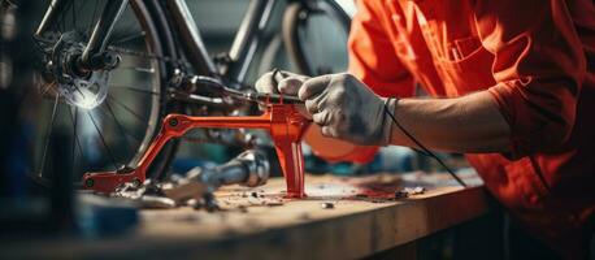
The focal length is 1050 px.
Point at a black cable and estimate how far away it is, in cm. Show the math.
Pixel: (420, 144)
Edges: (385, 102), (463, 186)
Size in pixels = sqrt((463 - 385)**2 + (186 - 102)**2) = 115 px
Physical size ~ 19.9 cm
Depth = focal length * physical size / size in pixels = 1050 * 19.9 / 115 = 181.7 cm
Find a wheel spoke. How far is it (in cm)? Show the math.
Pixel: (48, 134)
Edges: (39, 176), (57, 95)
Size in pixels = sqrt((57 - 39)**2 + (176 - 95)**2) = 83 px
Physical size ~ 14.9 cm
Depth = focal length * physical size / size in pixels = 1050 * 14.9 / 83 = 188.5 cm
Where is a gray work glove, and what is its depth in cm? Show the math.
Pixel: (337, 104)
Edges: (264, 74), (390, 129)
Size in pixels = sqrt((390 - 264)**2 + (129 - 74)**2) = 137 px
Physical size ~ 22.7 cm
Depth = focal length * physical size / size in pixels = 1050 * 22.7 / 137 = 174.0 cm
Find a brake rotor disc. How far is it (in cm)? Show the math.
Pixel: (75, 79)
Edges: (60, 38), (92, 108)
Size in pixels = sqrt((92 - 60)**2 + (108 - 38)**2) = 77 px
Physical size ~ 13.2 cm
Depth = focal length * physical size / size in pixels = 1050 * 13.2 / 77 = 180.0 cm
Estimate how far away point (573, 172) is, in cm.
195.4
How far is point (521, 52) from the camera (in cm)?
176.8
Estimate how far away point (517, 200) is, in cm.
208.8
